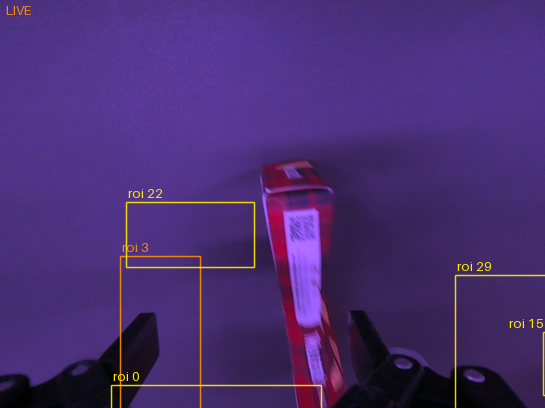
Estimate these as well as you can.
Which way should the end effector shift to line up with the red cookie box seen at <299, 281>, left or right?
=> That's right.
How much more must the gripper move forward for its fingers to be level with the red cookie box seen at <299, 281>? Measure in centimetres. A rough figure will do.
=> Around 4 cm to go.
